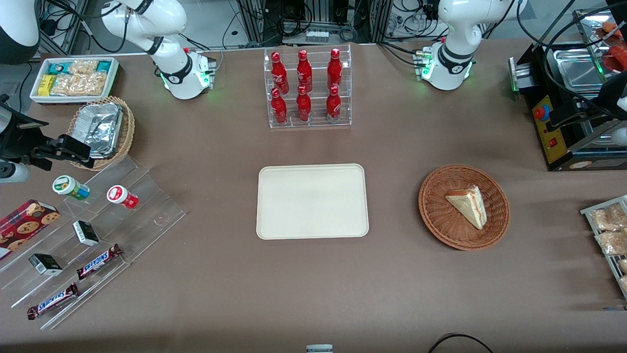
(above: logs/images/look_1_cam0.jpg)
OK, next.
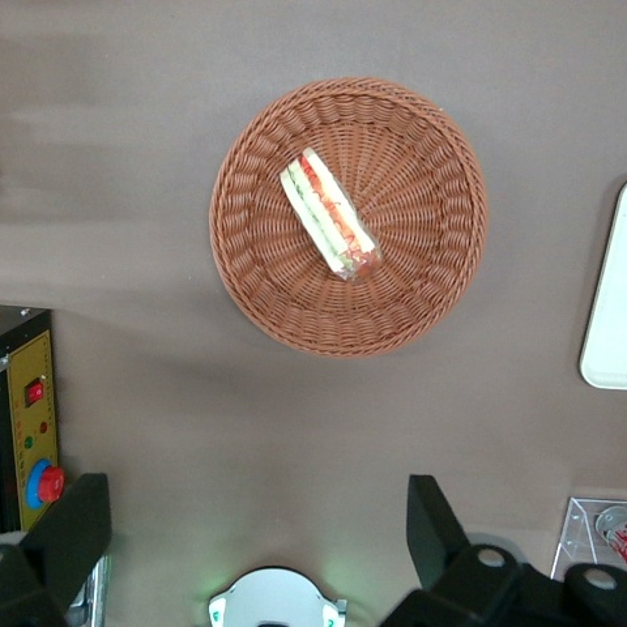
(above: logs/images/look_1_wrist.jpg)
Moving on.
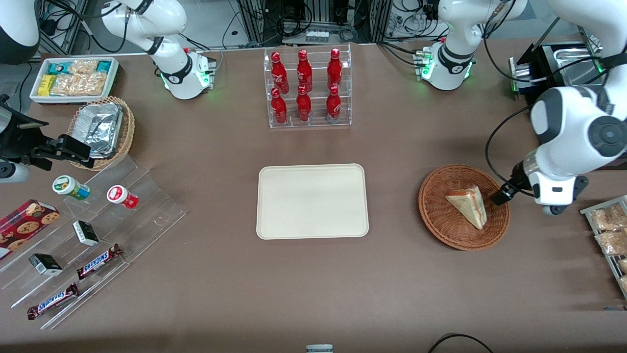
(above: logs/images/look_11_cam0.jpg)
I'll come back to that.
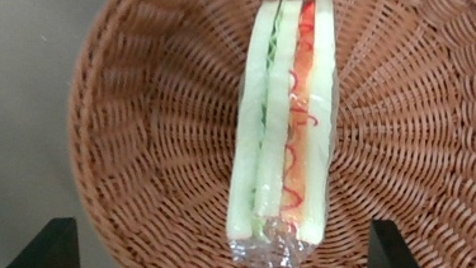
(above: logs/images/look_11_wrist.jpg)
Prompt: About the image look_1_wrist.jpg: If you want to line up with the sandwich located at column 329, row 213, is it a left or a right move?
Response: Relative to the gripper, the sandwich located at column 329, row 213 is on the right.

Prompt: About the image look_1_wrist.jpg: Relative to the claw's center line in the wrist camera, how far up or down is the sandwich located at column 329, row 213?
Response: The up/down move of the end effector in its own frame that lines it up with the sandwich located at column 329, row 213 is 99 millimeters up.

